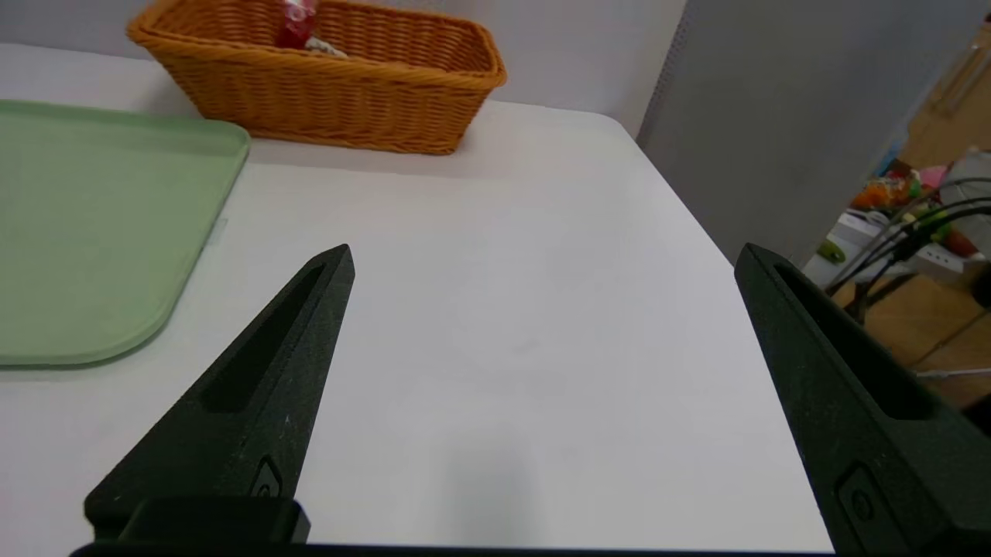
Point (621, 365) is 0 cm above the work surface.
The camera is 22 cm above the work surface.
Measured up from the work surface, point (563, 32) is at 8 cm.
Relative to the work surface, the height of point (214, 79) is 5 cm.
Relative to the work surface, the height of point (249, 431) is 15 cm.
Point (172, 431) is 15 cm above the work surface.
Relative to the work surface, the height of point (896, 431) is 17 cm.
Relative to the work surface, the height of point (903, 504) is 16 cm.
